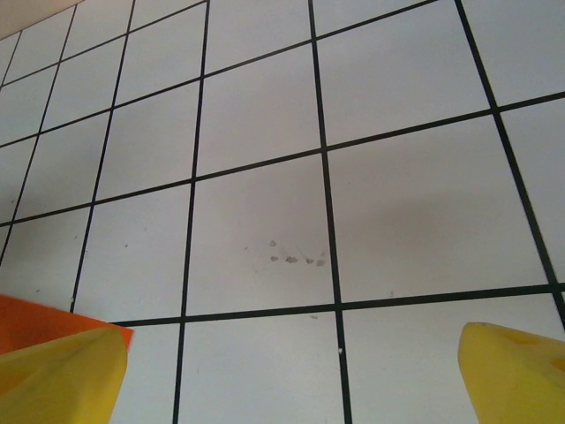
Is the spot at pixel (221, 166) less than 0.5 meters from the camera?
yes
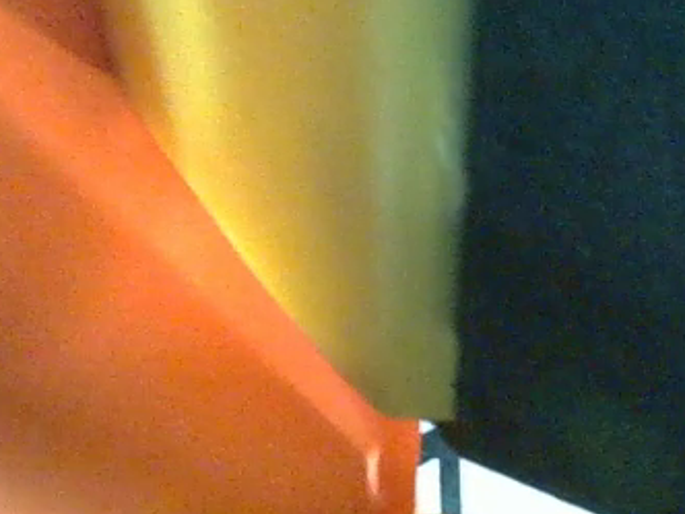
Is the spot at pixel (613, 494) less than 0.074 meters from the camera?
yes
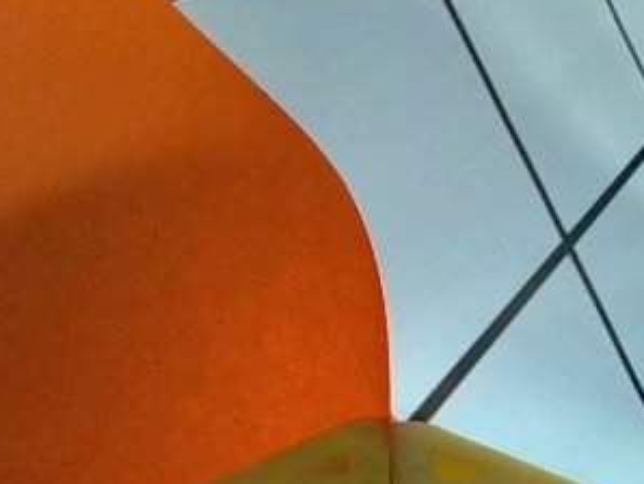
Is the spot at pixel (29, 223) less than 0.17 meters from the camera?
yes
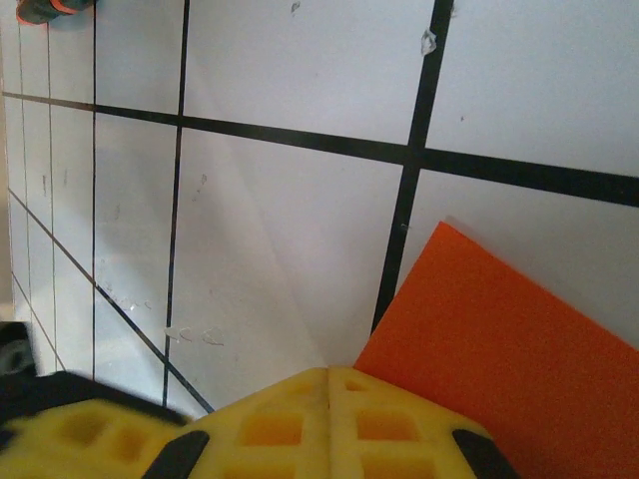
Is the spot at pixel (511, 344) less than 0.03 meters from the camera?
no
